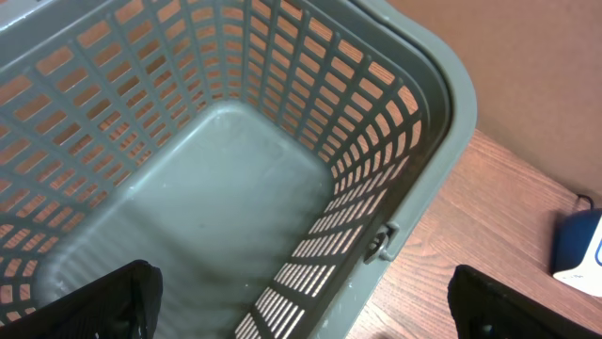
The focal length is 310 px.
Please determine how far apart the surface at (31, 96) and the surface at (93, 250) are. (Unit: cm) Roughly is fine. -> 22 cm
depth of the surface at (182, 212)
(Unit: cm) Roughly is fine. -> 42 cm
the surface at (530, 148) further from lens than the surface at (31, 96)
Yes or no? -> yes
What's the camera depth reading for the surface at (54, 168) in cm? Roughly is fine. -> 32 cm
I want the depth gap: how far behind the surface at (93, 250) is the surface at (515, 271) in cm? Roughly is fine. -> 10 cm
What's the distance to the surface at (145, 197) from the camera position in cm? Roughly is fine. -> 42 cm
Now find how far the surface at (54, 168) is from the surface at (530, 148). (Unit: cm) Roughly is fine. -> 72 cm
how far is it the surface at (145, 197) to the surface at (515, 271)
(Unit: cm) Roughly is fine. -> 58 cm
